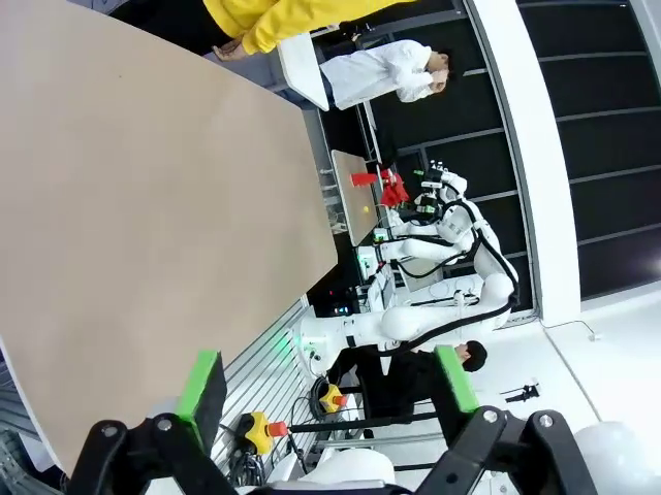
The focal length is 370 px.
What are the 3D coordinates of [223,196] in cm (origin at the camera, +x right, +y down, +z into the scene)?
(-20.2, -11.0, 69.6)

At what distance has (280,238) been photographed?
92.1cm

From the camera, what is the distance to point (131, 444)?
0.090 metres

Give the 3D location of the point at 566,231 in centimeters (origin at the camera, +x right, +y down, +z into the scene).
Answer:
(300.1, -28.2, 408.2)

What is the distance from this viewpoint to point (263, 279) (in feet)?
2.606

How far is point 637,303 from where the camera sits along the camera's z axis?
11.967ft

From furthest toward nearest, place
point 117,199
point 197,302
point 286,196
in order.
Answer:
point 286,196 → point 197,302 → point 117,199

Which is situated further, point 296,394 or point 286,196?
point 296,394

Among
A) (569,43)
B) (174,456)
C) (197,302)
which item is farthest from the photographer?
(569,43)

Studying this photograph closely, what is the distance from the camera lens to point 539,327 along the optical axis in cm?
420.3

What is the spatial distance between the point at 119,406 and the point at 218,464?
0.423 metres

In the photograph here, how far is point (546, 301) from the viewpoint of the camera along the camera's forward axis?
4.348 meters

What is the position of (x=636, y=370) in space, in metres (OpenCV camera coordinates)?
(2.973, 1.132, 2.614)

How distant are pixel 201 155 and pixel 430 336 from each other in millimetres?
810

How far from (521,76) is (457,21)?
1.076 meters

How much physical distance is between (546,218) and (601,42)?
2.499 m

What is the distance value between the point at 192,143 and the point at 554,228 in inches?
183.47

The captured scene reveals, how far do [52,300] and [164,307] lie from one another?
186mm

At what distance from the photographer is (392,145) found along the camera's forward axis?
4.528 meters

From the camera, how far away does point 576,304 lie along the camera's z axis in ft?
13.818

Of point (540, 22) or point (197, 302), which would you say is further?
point (540, 22)

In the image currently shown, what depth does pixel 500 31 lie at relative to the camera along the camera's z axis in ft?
12.138

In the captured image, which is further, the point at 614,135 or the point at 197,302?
the point at 614,135
